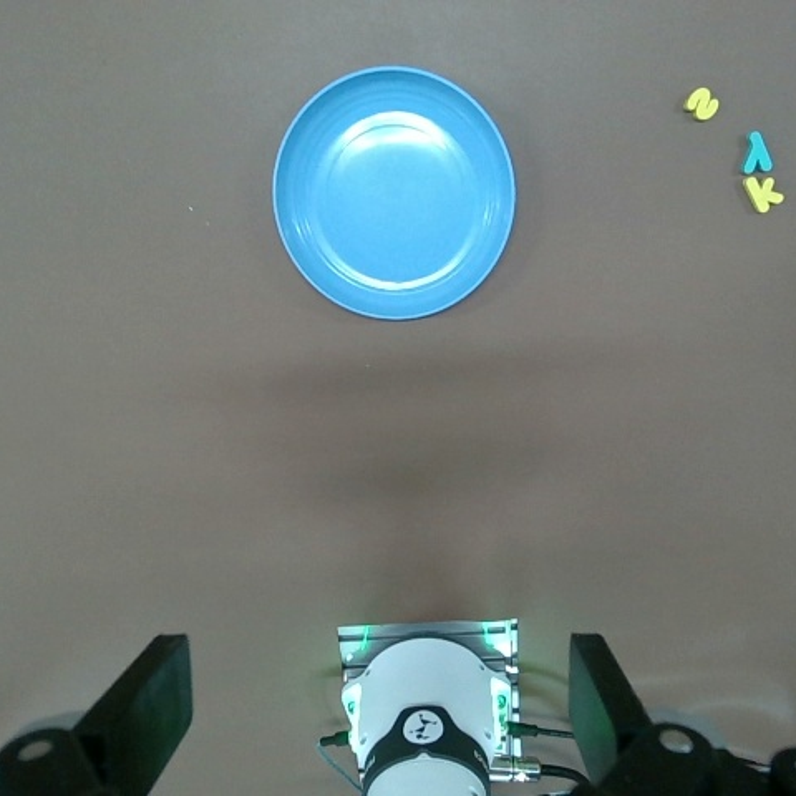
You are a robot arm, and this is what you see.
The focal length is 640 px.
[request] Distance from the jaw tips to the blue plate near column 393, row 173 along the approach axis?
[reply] About 38.7 centimeters
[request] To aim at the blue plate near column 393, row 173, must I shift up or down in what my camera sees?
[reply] Up
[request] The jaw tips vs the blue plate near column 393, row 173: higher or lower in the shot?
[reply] Lower
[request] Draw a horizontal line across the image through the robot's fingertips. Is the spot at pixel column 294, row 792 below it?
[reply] Yes
